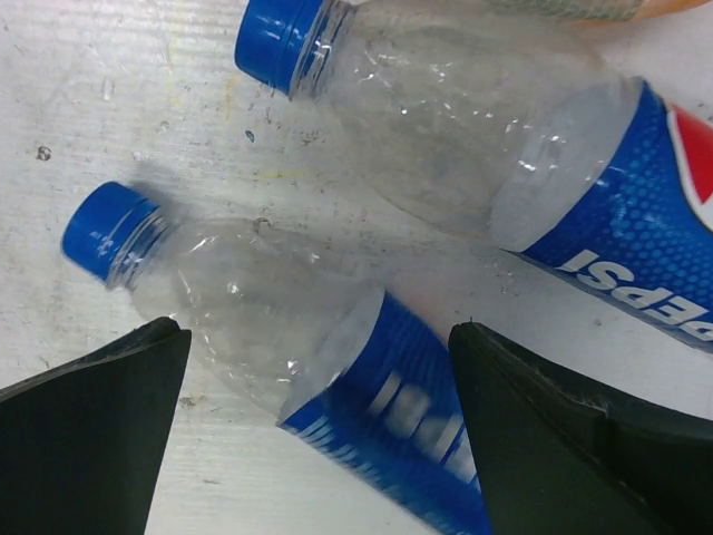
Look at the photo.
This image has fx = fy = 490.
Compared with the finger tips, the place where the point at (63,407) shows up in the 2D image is lower.
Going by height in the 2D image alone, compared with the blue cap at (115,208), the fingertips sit lower.
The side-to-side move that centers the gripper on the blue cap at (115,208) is 6.1 cm left.
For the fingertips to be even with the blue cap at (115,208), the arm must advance 2.5 cm.
